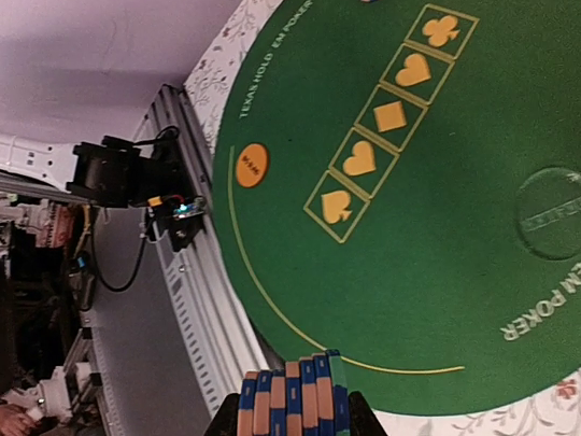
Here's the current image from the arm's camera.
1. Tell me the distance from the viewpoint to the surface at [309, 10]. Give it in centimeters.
37.9
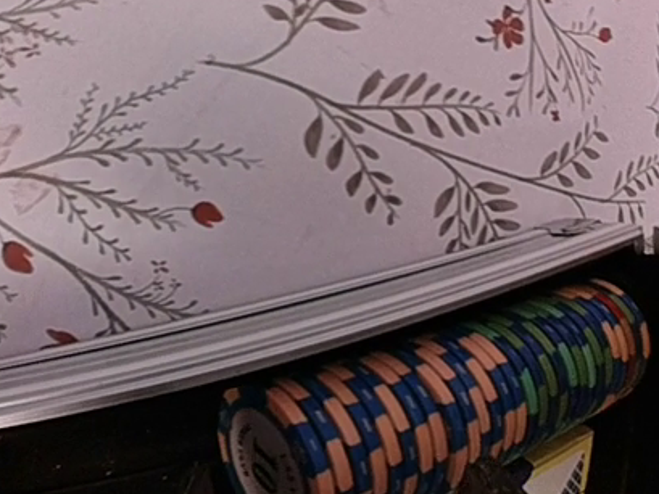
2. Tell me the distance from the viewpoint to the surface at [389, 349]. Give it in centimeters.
11.8
